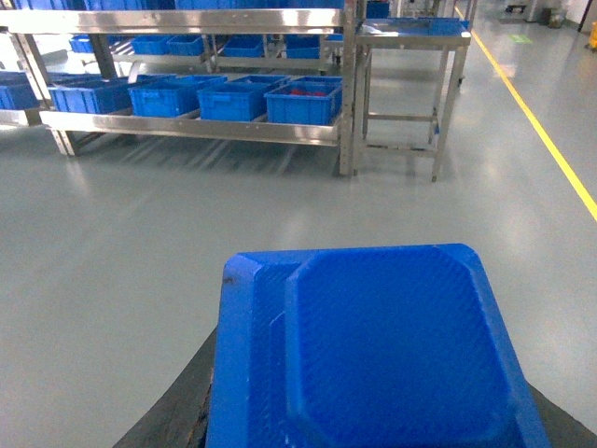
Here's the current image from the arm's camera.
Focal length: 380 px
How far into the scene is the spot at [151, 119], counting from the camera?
7.1 feet

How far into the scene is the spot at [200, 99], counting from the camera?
6.9 feet

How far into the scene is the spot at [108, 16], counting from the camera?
6.2 feet

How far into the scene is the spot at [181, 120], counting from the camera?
7.0 feet

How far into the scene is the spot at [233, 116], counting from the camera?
7.0 feet

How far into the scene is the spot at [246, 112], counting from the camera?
6.9 feet

